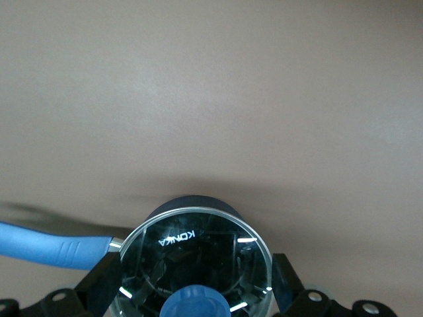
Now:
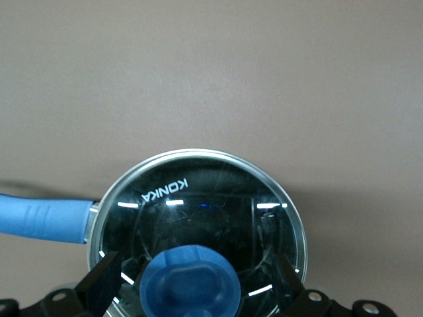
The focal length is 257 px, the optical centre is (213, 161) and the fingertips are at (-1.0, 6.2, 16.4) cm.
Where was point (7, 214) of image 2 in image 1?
[45, 250]
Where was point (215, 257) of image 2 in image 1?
[215, 294]
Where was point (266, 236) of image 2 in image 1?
[243, 265]
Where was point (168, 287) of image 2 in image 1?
[178, 313]
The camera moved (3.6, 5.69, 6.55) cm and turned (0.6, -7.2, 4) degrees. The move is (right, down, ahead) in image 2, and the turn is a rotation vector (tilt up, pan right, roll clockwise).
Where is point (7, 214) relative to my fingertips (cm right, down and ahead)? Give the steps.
Same point in image 1: (45, 250)
Lens distortion: small
Corrected for the turn = (45, 250) rotated by (-0.6, 7.2, -4) degrees = (93, 257)
Parallax in x = 93 − 7 = 86 px
Pixels from centre = 93 − 213 = -120 px
Depth = (focal length × move right − pixels from centre × move ahead) / parallax = (257 × 3.6 − (-120) × 6.55) / 86 = (925.2 − (-786)) / 86 = 1711.2 / 86 = 19.9 cm
Right of the camera ≈ -16.1 cm
Down from the camera ≈ 4.2 cm
From the fingertips = (right, down, depth) − fingertips = (-16.1, 4.2, 19.9) − (-1.0, 6.2, 16.4) = (-15.1, -2.0, 3.5) cm
Between the fingers? no
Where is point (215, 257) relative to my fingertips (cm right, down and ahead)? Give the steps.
Same point in image 1: (215, 294)
Lens distortion: small
Corrected for the turn = (215, 294) rotated by (-0.6, 7.2, -4) degrees = (257, 297)
Parallax in x = 257 − 215 = 42 px
Pixels from centre = 257 − 213 = 44 px
Depth = (focal length × move right − pixels from centre × move ahead) / parallax = (257 × 3.6 − 44 × 6.55) / 42 = (925.2 − 288.2) / 42 = 637 / 42 = 15.2 cm
Right of the camera = (x − centre x) × depth / focal length = (215 − 213) × 15.2 / 257 = 0.1 cm
Down from the camera = (y − centre y) × depth / focal length = (257 − 161) × 15.2 / 257 = 5.7 cm
From the fingertips = (right, down, depth) − fingertips = (0.1, 5.7, 15.2) − (-1.0, 6.2, 16.4) = (1.1, -0.5, -1.2) cm
Between the fingers? yes
